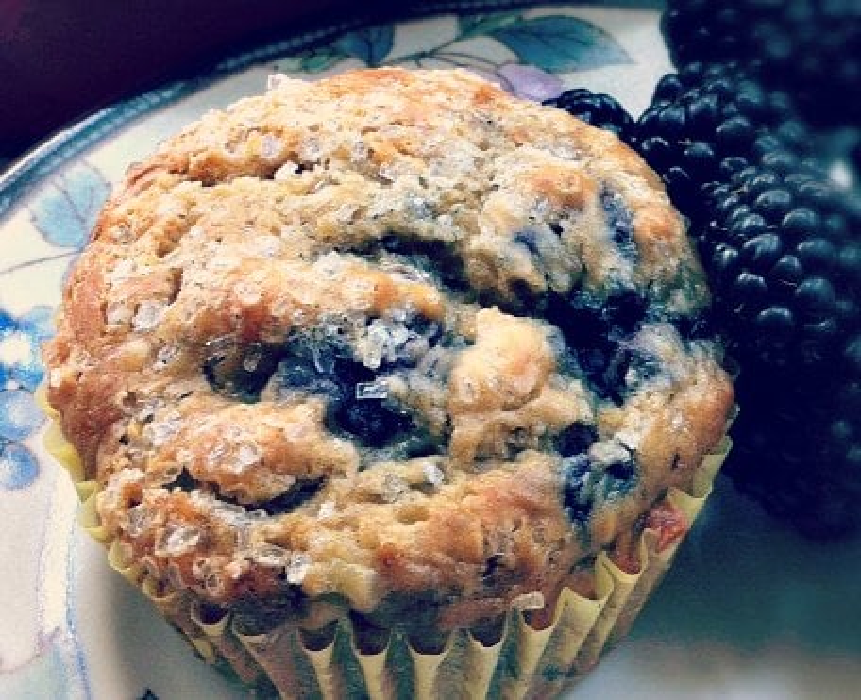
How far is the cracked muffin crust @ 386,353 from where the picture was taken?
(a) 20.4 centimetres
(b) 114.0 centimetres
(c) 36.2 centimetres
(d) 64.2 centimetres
a

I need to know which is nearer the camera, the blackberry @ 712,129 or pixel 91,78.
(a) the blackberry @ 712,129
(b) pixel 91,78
a

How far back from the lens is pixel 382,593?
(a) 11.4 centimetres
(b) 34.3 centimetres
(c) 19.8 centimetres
c

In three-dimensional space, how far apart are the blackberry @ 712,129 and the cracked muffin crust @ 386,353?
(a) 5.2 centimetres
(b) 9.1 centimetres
a

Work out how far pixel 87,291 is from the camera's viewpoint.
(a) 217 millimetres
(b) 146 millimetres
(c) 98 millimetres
a

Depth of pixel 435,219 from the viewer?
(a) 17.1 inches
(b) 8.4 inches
b

